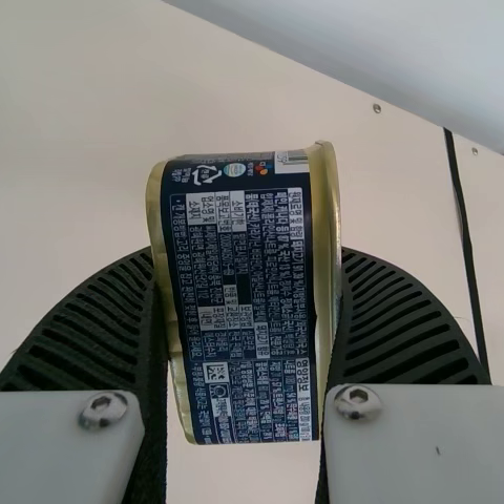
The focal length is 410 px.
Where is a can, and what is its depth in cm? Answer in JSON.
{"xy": [245, 230], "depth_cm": 10.6}
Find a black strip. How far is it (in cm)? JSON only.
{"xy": [468, 256], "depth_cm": 64.1}
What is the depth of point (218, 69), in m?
0.425
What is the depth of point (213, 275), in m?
0.109
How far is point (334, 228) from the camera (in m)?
0.106
